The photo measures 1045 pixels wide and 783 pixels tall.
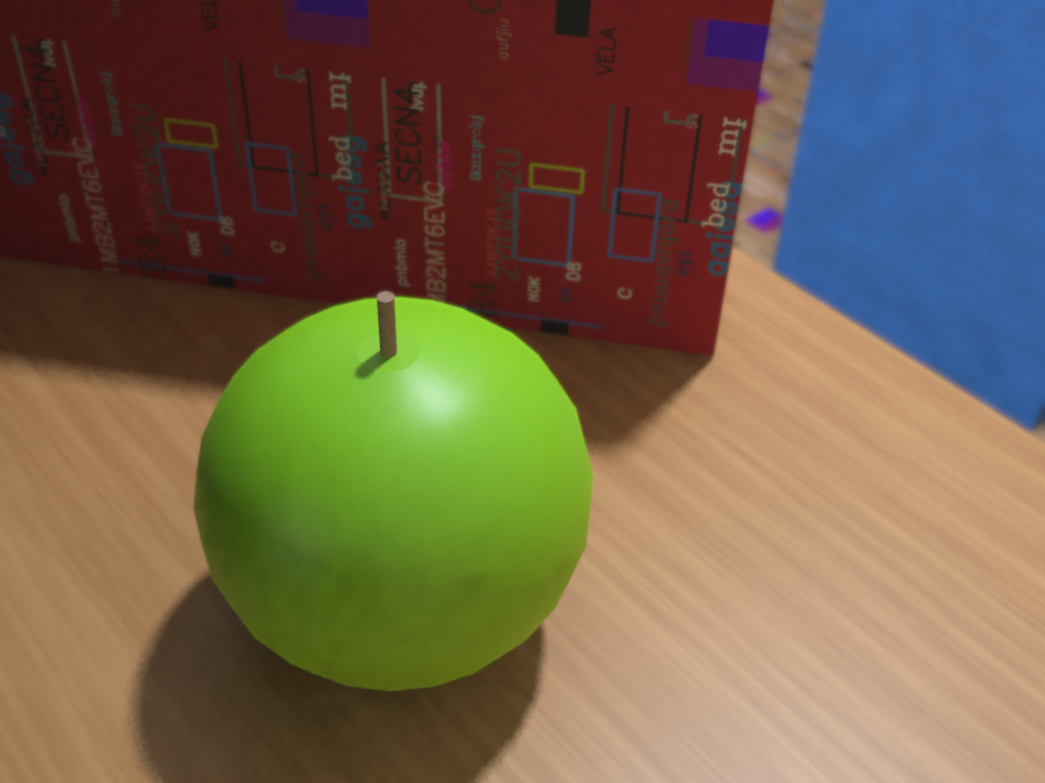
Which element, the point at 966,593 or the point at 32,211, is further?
the point at 32,211

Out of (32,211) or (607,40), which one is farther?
(32,211)

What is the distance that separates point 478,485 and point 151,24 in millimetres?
129

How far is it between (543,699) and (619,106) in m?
0.111

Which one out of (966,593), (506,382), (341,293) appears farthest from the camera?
(341,293)

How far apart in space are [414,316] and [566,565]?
44 millimetres

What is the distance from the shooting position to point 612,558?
0.759 feet

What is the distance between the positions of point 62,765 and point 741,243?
1.792 meters

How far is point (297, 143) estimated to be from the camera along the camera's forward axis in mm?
258

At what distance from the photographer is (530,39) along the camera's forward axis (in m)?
0.233

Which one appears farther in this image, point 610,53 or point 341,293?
point 341,293

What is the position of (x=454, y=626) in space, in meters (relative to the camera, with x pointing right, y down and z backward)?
(-0.010, 0.034, -0.179)

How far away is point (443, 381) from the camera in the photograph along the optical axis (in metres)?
0.180

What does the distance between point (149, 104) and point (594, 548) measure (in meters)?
0.129

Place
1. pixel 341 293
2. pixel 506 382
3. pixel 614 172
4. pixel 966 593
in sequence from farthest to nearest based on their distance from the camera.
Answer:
pixel 341 293, pixel 614 172, pixel 966 593, pixel 506 382

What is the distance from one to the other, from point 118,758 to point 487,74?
0.138m

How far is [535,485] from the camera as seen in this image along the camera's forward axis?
180mm

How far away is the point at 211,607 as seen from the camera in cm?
22.0

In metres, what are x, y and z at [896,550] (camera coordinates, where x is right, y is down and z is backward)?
(0.070, 0.030, -0.235)

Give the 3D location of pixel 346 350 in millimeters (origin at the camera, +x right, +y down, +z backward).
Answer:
(-26, -6, -184)

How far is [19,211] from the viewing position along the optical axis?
284 millimetres

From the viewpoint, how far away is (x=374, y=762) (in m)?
0.198

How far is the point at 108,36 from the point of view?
250mm
